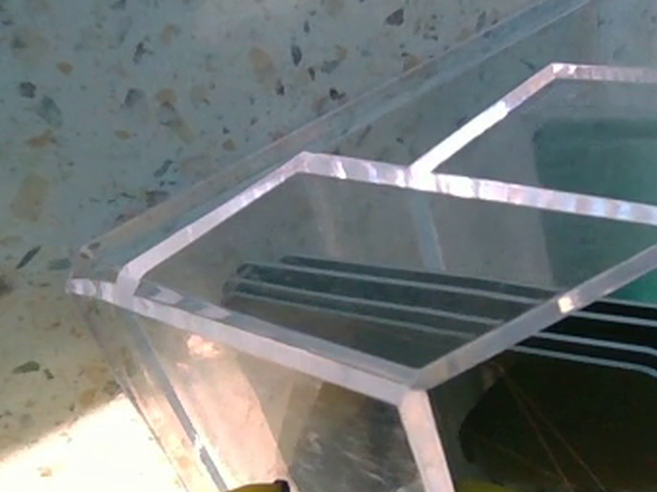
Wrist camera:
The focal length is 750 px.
The point at x=390, y=170 is how far from the camera? [cm]
Answer: Depth: 9.6 centimetres.
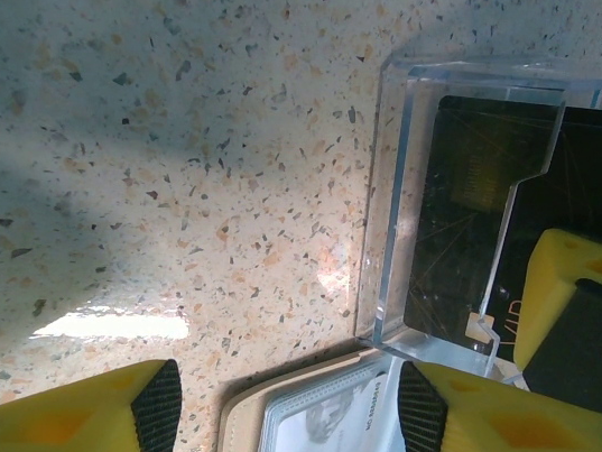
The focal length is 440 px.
The point at x=207, y=442 is how far from the camera? [cm]
Answer: Depth: 14.5 centimetres.
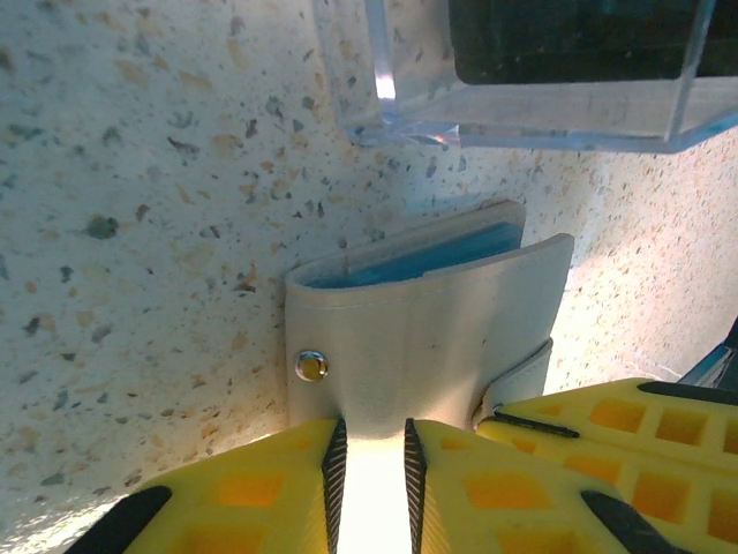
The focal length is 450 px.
The point at x=343, y=155 is how far from the camera? [cm]
Answer: Depth: 8.0 centimetres.
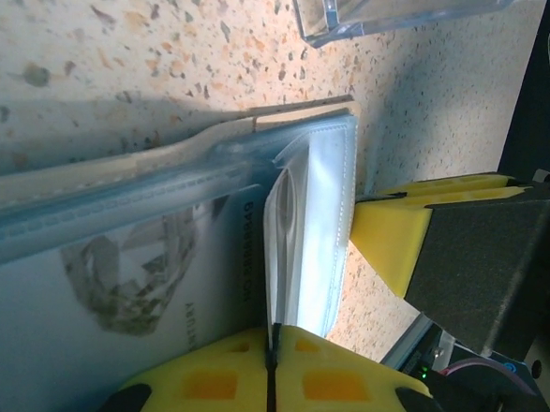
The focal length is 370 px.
The point at x=488, y=60 is how far from the camera? [cm]
Answer: Depth: 29.1 centimetres.
